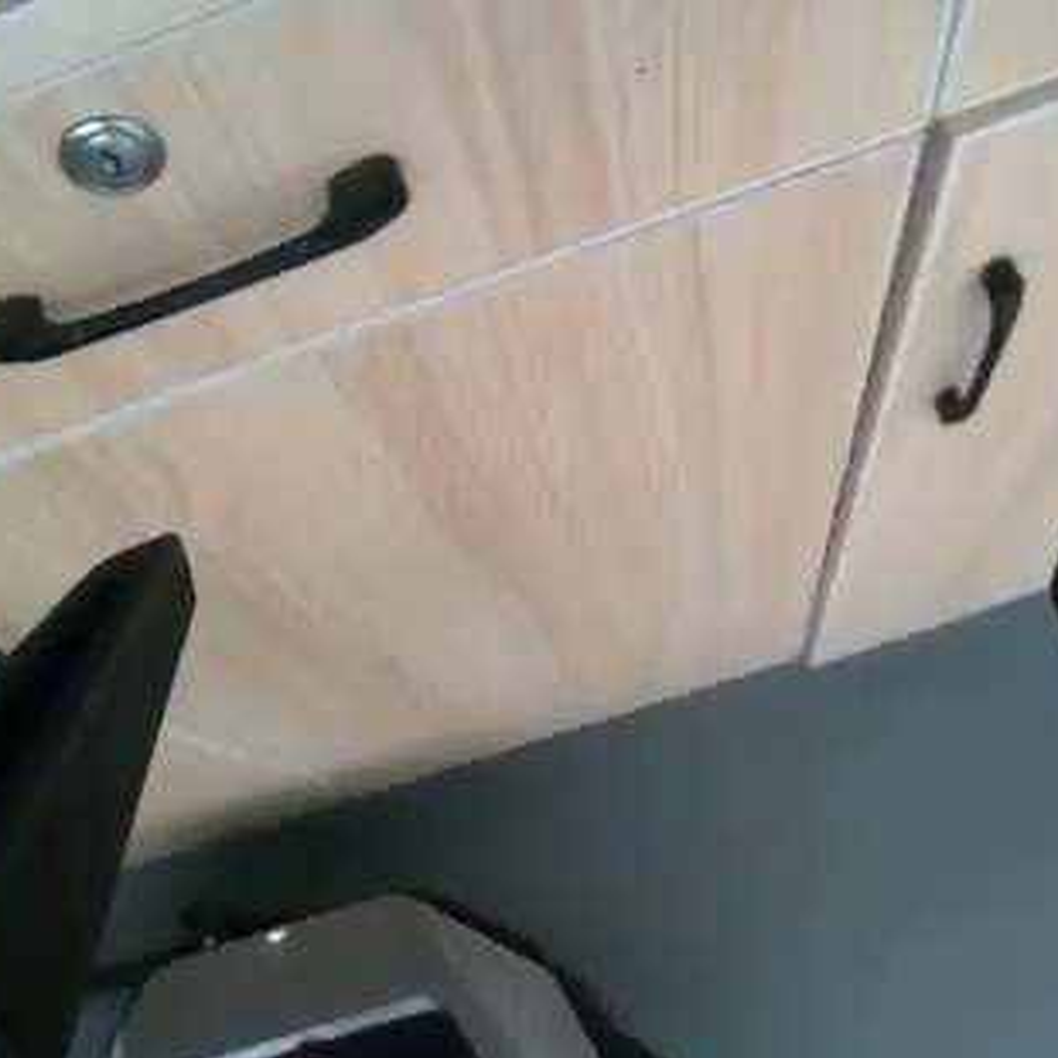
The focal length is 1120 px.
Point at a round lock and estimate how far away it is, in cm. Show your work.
Pixel: (104, 151)
Opposite edges: (59, 155), (165, 155)
Size in the image = 165 - 59 = 106 px
Actual size ≈ 2.4 cm
Distance = focal length × actual size / size in the image = 1120 × 2.4 / 106 = 25.4 cm
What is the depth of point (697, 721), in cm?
111.5
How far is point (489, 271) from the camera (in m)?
0.358
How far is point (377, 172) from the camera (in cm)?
29.6
